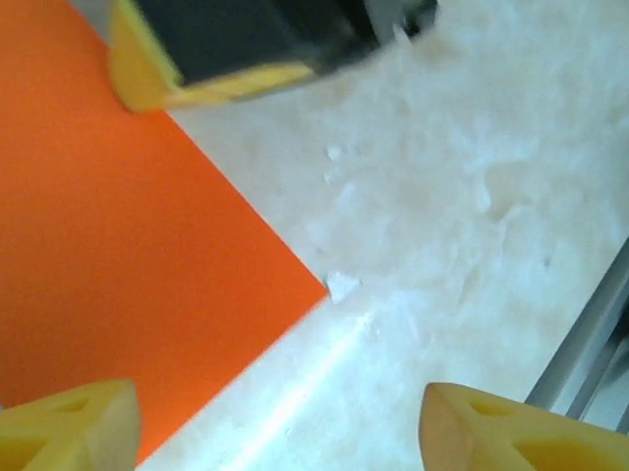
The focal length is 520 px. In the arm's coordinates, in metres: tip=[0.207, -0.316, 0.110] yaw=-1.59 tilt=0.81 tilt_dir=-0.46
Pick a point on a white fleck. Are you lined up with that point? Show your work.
White fleck: pixel (341, 285)
Where the gripper would land if lowered straight down: (166, 383)
Error right in the picture: about 0.070 m
Error up in the picture: about 0.037 m
Picture right, in the arm's axes = (cos(yaw), sin(yaw)) = (cos(-1.59), sin(-1.59)) = (-0.019, -1.000)
Picture up, in the arm's axes = (-sin(yaw), cos(yaw)) = (1.000, -0.019)
Move = error right * picture right + error up * picture up = 0.070 * (-0.019, -1.000) + 0.037 * (1.000, -0.019) = (0.036, -0.071) m
New position = tip + move = (0.207, -0.316) + (0.036, -0.071) = (0.243, -0.387) m
Length of the move = sqrt(0.036^2 + (-0.071)^2) = 0.080 m
Lined up (within 0.02 m)? 0.080 >= 0.02, so no
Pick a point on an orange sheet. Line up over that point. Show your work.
Orange sheet: pixel (74, 247)
Where the gripper would land if lowered straight down: (166, 383)
Error right in the picture: about -0.034 m
Error up in the picture: about 0.044 m
Picture right, in the arm's axes = (cos(yaw), sin(yaw)) = (cos(-1.59), sin(-1.59)) = (-0.019, -1.000)
Picture up, in the arm's axes = (-sin(yaw), cos(yaw)) = (1.000, -0.019)
Move = error right * picture right + error up * picture up = -0.034 * (-0.019, -1.000) + 0.044 * (1.000, -0.019) = (0.045, 0.033) m
New position = tip + move = (0.207, -0.316) + (0.045, 0.033) = (0.252, -0.283) m
Length of the move = sqrt(0.045^2 + 0.033^2) = 0.056 m
Lined up already (within 0.02 m)? 0.056 >= 0.02, so no
